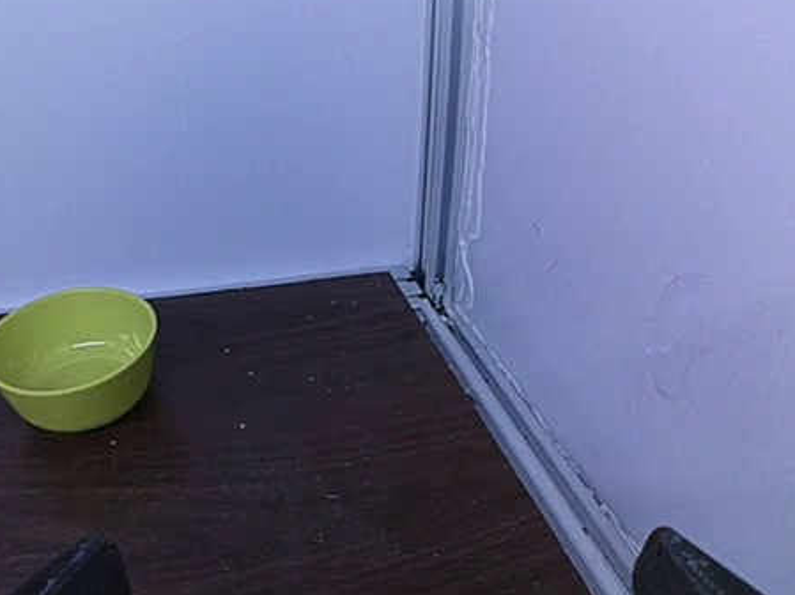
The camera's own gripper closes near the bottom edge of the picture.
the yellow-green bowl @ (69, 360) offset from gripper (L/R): left: 20.3 centimetres
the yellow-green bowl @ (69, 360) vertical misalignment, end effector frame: down: 12.4 centimetres
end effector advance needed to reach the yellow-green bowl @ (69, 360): 24.4 centimetres
